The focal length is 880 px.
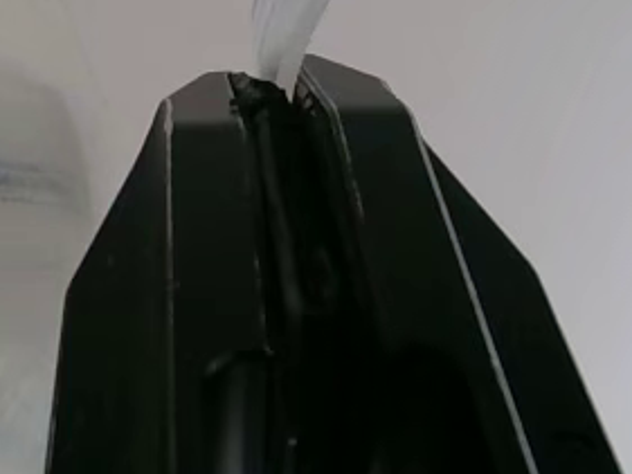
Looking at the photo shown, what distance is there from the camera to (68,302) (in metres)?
0.061

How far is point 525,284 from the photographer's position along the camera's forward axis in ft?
0.210

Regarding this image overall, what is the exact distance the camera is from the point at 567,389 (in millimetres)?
61

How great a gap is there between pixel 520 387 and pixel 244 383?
1.7cm

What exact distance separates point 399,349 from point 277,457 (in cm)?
1.3

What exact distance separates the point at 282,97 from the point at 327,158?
11 mm

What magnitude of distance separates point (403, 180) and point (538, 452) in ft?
0.065

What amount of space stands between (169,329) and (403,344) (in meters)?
0.015

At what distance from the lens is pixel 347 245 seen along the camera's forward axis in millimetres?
63

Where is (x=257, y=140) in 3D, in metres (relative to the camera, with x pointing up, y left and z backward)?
(0.008, 0.005, -0.073)

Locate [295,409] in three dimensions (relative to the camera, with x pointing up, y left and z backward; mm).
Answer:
(-12, 2, -64)

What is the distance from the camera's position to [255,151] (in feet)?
0.234

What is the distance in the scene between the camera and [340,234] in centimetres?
6.4

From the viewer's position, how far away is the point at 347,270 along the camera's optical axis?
6.3 centimetres

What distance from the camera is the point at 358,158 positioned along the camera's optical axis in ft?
0.216

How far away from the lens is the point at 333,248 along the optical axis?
66 mm

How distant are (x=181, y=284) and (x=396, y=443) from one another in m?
0.018

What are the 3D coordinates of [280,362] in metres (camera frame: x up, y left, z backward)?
(-0.008, 0.003, -0.061)
